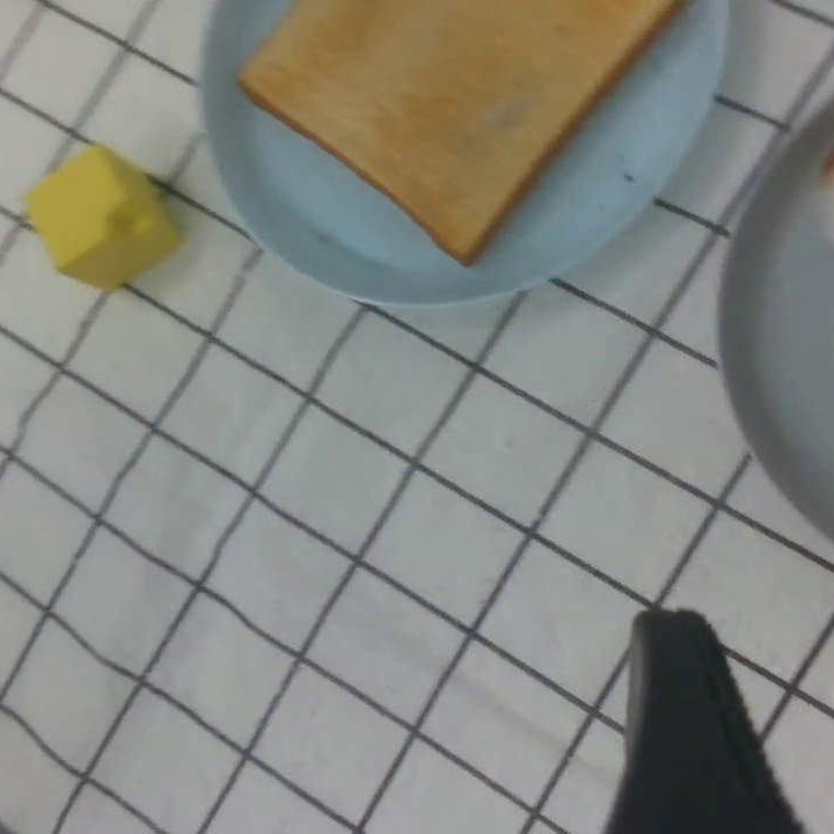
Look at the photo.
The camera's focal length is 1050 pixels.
**Question:** Before the grasp: does the yellow block at pixel (99, 218) fit within a 2cm grip aperture? Yes or no?
**Answer:** no

**Question:** What distance separates the top slice at pixel (438, 90) from the camera? Report lengths in centimetres. No need to be exact. Tell me briefly.
**Answer:** 37cm.

